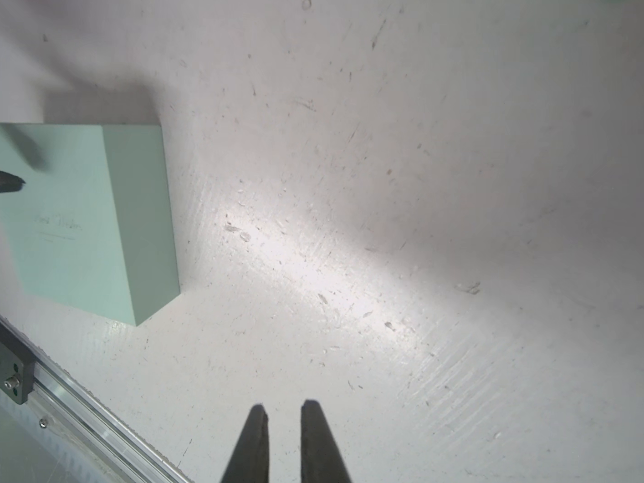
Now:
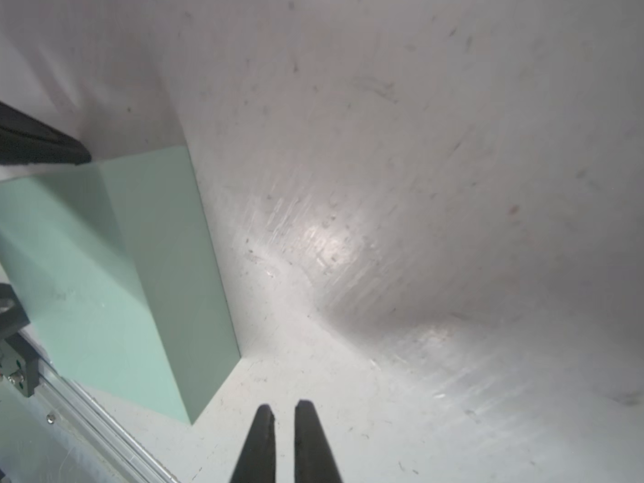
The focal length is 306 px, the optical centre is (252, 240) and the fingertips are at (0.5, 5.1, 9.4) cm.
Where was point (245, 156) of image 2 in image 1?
[223, 153]
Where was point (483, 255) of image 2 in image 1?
[377, 203]
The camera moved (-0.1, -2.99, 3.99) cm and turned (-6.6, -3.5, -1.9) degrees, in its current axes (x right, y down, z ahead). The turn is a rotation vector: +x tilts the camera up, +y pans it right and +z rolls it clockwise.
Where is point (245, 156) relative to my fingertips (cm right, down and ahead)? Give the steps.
Match in image 1: (223, 153)
Lens distortion: small
With the camera's turn undone = (223, 153) rotated by (6.6, 3.5, 1.9) degrees = (245, 113)
Shift in y = 113 − 156 = -43 px
Pixels from centre = 113 − 240 = -127 px
Depth = (focal length × move down − pixels from centre × move ahead) ÷ shift = (306 × (-2.99) − (-127) × 3.99) ÷ (-43) = (-914.94 − (-506.73)) ÷ (-43) = -408.21 ÷ (-43) = 9.5 cm
Right of the camera ≈ -0.2 cm
Down from the camera ≈ -2.4 cm
Offset = (right, down, depth) − fingertips = (-0.2, -2.4, 9.5) − (0.5, 5.1, 9.4) = (-0.7, -7.5, 0.1) cm
Would closing now pinch that exact spot? no
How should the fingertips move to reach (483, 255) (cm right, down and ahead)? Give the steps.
Match in image 1: (377, 203)
Lens distortion: small
With the camera's turn undone = (377, 203) rotated by (6.6, 3.5, 1.9) degrees = (404, 170)
Shift in y = 170 − 255 = -85 px
Pixels from centre = 170 − 240 = -70 px
Depth = (focal length × move down − pixels from centre × move ahead) ÷ shift = (306 × (-2.99) − (-70) × 3.99) ÷ (-85) = (-914.94 − (-279.3)) ÷ (-85) = -635.64 ÷ (-85) = 7.5 cm
Right of the camera = (x − centre x) × depth ÷ focal length = (483 − 252) × 7.5 ÷ 306 = 5.7 cm
Down from the camera = (y − centre y) × depth ÷ focal length = (255 − 240) × 7.5 ÷ 306 = 0.4 cm
Offset = (right, down, depth) − fingertips = (5.7, 0.4, 7.5) − (0.5, 5.1, 9.4) = (5.2, -4.7, -1.9) cm
Would closing now pinch that exact spot? no
